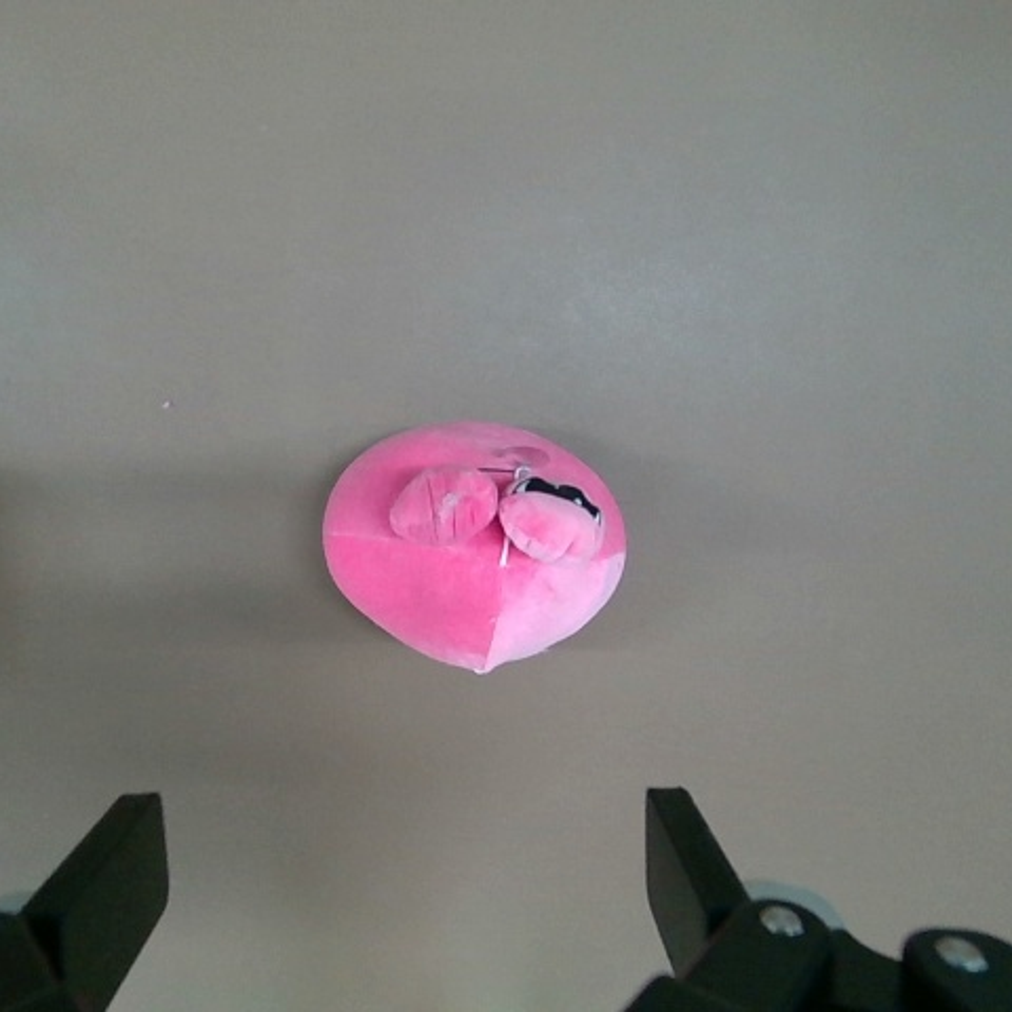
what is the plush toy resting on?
it's resting on a plain, smooth surface.
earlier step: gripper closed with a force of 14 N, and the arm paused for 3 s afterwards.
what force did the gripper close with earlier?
14 N
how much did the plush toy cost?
can't tell from a photo
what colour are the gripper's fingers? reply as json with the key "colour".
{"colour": "black"}
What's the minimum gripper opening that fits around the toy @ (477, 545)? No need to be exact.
0.18 m
